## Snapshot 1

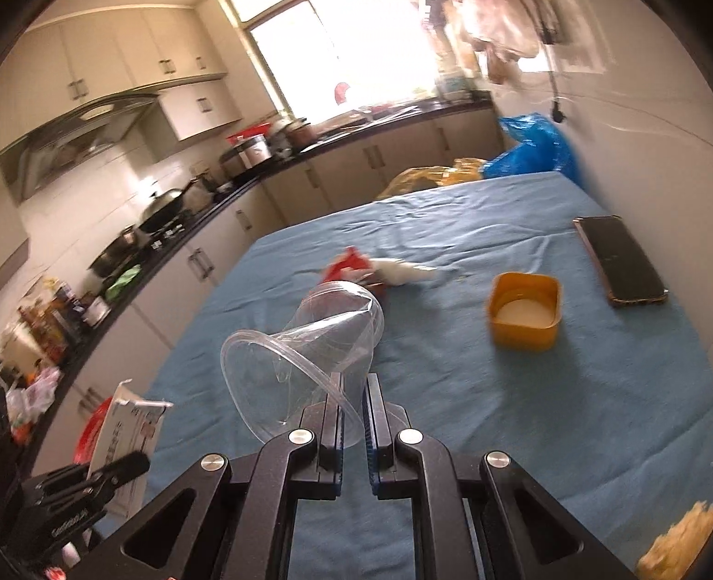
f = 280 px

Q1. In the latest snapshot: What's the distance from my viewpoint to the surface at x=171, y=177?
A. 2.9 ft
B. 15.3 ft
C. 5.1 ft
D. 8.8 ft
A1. C.

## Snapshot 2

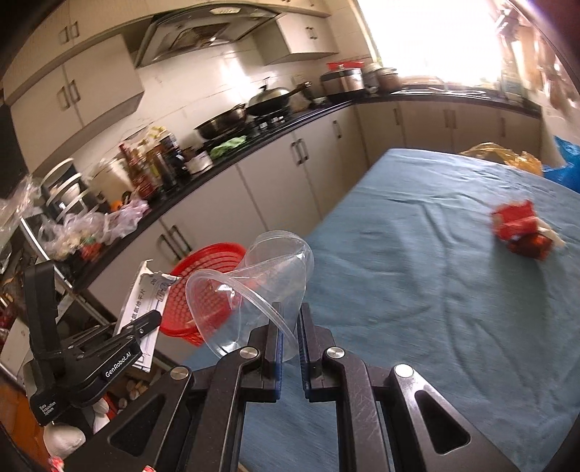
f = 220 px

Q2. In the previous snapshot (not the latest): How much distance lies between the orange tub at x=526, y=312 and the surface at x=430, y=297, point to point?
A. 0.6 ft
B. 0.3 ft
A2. B.

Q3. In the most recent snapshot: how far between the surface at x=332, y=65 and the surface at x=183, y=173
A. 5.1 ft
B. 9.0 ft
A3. A.

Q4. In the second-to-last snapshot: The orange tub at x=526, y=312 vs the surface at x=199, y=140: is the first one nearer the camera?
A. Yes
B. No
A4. A.

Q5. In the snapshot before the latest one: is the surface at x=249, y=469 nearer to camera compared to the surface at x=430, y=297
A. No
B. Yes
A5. B.

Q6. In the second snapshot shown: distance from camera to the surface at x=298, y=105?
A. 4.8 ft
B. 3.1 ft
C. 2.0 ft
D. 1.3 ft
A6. A.

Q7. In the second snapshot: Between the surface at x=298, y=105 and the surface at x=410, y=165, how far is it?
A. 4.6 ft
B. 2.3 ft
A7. A.

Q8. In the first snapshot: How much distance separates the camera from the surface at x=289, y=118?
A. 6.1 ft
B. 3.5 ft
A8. A.

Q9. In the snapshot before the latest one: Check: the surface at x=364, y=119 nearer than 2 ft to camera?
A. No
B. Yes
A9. A.

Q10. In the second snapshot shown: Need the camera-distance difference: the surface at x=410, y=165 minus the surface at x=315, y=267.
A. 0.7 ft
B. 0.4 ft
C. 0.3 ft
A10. B.

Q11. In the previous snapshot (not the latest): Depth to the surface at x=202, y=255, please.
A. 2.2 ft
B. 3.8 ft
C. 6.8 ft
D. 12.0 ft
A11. B.

